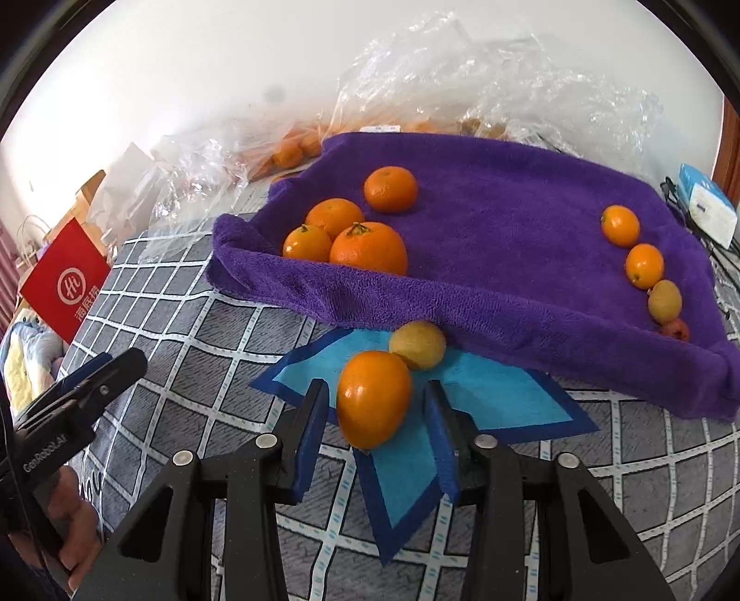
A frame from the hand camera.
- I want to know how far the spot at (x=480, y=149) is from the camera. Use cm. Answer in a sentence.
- The spot at (x=480, y=149) appears at a camera distance of 22.4 centimeters.
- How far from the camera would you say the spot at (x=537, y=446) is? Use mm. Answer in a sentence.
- The camera sees the spot at (x=537, y=446) at a depth of 101 millimeters.
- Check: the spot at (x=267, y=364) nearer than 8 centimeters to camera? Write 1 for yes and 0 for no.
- 0
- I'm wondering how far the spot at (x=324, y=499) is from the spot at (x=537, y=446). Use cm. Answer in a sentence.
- In the real scene, the spot at (x=537, y=446) and the spot at (x=324, y=499) are separated by 9.4 centimeters, point to point.
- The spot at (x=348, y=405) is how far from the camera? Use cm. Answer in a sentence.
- From the lens, the spot at (x=348, y=405) is about 10.5 centimeters away.
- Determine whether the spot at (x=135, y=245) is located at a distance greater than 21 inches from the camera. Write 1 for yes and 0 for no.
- 0
